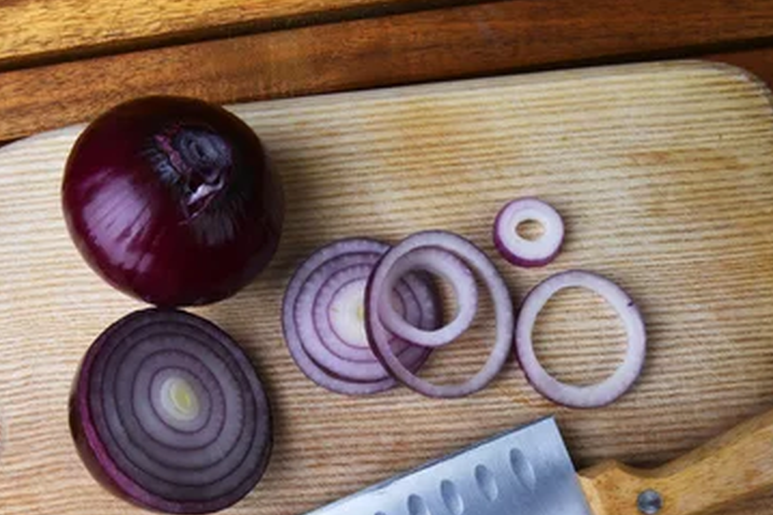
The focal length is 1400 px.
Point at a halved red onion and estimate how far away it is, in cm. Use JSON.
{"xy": [171, 414], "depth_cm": 42.4}
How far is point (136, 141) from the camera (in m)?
0.40
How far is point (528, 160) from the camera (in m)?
0.45
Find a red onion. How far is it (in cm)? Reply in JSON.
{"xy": [173, 201], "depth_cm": 39.9}
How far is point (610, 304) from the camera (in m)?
0.45
